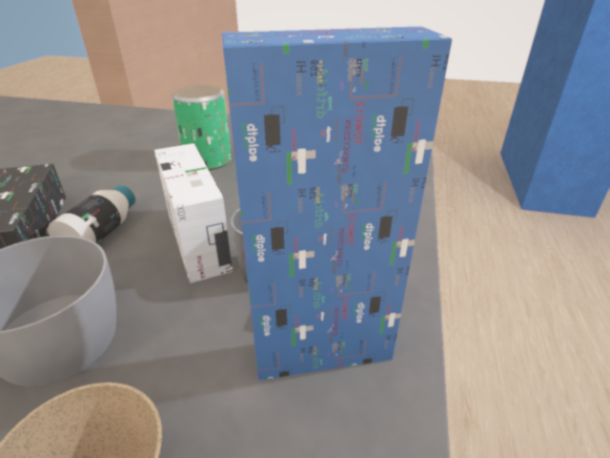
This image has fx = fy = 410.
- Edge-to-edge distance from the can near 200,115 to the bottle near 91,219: 0.127 metres
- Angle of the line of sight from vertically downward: 55°
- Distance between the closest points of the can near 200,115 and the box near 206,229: 0.110 metres
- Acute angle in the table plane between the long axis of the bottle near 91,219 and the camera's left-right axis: 73°
